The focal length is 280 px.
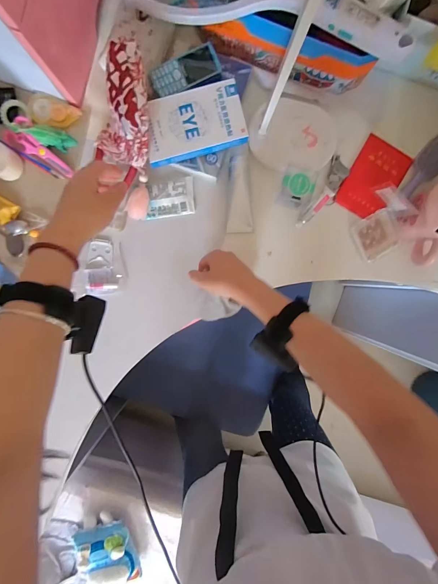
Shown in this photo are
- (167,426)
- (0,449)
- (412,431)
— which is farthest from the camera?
(167,426)

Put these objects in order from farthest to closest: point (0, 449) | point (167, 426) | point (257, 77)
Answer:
point (167, 426)
point (257, 77)
point (0, 449)

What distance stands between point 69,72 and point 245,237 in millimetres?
431

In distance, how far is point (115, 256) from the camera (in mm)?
541

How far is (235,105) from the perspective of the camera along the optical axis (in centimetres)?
47.3

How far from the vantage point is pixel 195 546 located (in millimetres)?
453

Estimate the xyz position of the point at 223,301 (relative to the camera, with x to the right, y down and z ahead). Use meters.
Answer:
(0.008, 0.016, 0.466)

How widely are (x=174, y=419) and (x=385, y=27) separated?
1.222m

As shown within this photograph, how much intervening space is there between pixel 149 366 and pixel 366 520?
2.943 ft

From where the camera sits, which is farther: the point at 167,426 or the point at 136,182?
the point at 167,426

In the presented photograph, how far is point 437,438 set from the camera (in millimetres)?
221

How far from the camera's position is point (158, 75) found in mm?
477

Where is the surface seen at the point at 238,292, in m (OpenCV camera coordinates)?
(0.027, 0.001, 0.395)

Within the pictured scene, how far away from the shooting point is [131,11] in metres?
0.473

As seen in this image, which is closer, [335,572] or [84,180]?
[335,572]

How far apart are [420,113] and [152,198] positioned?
548 mm

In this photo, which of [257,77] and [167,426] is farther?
[167,426]

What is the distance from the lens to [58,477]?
1.850 ft

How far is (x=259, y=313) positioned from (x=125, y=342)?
309 mm

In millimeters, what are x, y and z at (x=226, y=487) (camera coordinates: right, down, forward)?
(15, 362, 493)

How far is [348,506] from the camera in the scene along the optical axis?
17.11 inches

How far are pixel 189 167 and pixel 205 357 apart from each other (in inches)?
31.93

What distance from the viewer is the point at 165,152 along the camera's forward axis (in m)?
0.475
